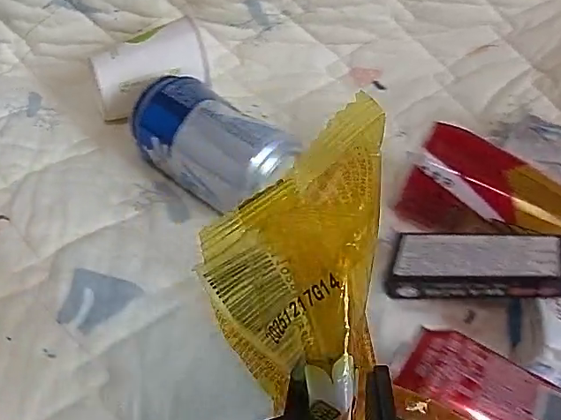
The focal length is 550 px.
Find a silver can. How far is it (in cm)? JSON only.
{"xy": [221, 153], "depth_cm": 30.8}
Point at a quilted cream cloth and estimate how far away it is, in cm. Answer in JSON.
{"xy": [29, 353], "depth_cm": 24.2}
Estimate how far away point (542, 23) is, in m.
0.48
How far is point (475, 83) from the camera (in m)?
0.49
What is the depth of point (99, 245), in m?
0.30
